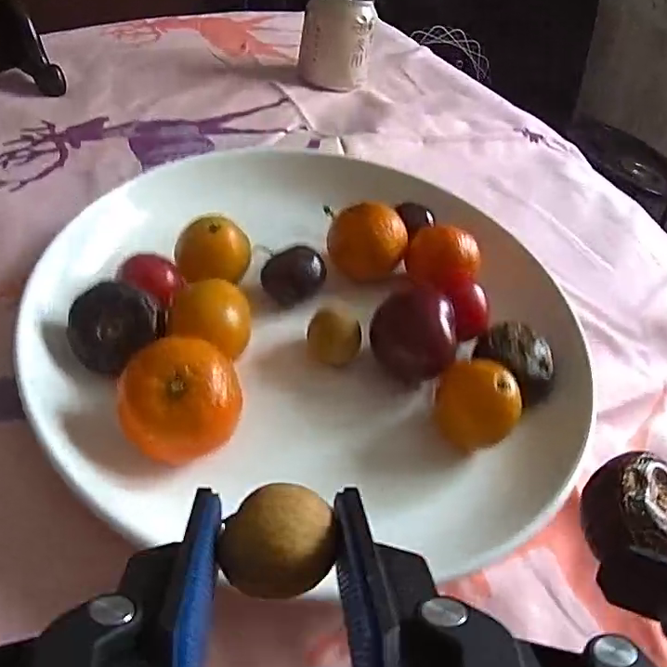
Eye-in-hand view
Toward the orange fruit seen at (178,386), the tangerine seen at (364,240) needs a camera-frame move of 0.08m left, 0.07m down and 0.08m back.
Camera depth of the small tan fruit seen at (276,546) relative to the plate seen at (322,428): closer.
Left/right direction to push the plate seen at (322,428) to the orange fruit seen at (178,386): left.
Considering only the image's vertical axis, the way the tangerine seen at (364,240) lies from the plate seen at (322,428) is up.
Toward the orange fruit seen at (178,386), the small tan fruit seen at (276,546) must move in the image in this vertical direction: up.
